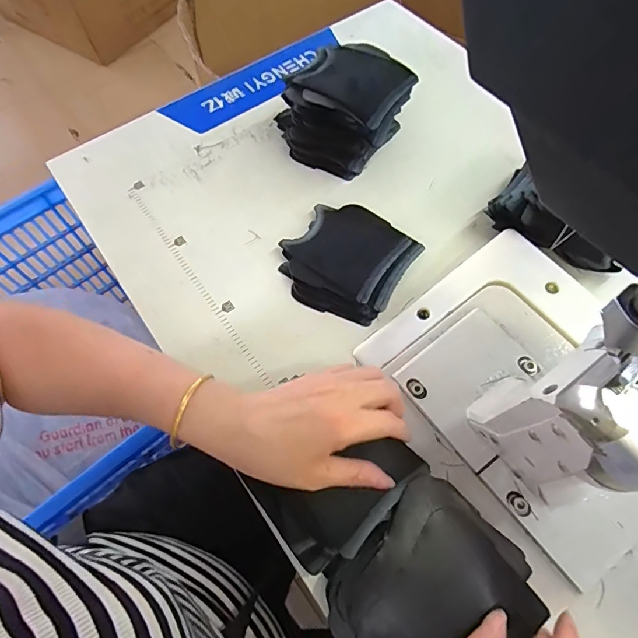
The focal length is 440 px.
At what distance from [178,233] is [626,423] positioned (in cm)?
42.2

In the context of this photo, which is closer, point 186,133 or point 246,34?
point 186,133

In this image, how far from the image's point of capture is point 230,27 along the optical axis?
37.57 inches

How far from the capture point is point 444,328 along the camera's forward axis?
394mm

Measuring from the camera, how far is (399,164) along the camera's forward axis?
509 mm

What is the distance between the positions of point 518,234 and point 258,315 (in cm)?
26.2

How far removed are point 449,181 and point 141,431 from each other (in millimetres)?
467

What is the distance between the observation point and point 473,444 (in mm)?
347

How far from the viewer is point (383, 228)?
45.3cm

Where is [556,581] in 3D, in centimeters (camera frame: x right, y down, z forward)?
(16.9, 18.7, 31.1)

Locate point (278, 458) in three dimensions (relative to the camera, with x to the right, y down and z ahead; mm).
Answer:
(-27, 92, 287)

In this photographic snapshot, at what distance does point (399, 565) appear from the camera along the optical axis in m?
0.303

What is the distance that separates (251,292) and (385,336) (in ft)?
0.460

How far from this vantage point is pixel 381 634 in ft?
0.935

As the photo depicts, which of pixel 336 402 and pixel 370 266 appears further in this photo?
pixel 370 266

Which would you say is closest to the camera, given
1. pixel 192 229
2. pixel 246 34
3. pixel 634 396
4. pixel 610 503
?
pixel 634 396

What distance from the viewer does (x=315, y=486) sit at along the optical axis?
0.302 m

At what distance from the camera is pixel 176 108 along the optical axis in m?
0.555

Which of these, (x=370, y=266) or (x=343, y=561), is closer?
(x=343, y=561)

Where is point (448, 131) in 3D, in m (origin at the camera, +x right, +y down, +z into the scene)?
(0.159, -0.230, 0.535)

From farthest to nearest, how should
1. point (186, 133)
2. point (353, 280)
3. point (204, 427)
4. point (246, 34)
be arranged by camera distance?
point (246, 34), point (186, 133), point (353, 280), point (204, 427)

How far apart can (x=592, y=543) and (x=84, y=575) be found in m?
0.331

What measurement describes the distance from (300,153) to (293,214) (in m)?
0.084
